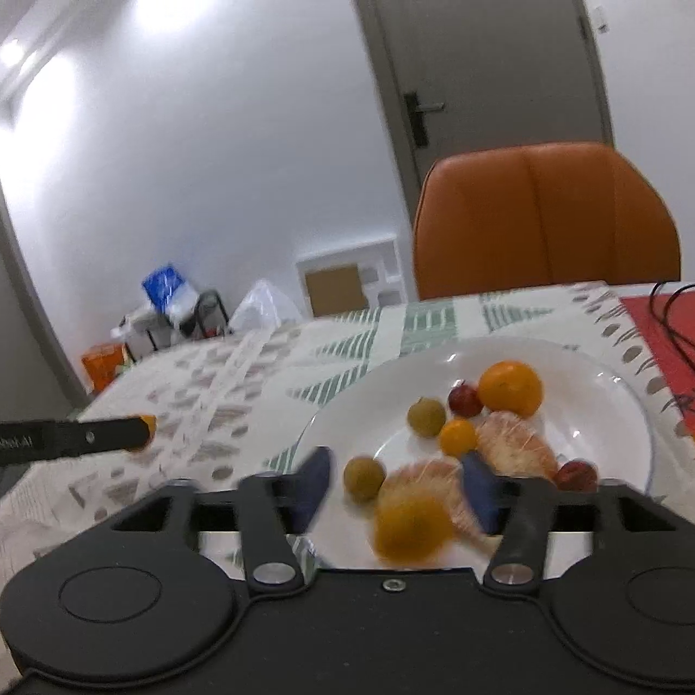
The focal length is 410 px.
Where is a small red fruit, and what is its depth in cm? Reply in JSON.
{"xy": [465, 404], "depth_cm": 27.4}
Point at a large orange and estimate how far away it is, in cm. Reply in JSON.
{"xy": [511, 386], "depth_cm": 25.1}
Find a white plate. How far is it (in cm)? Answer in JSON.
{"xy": [589, 416], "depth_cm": 22.9}
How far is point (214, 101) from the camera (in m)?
1.394
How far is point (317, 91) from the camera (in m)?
1.355
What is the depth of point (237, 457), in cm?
30.3
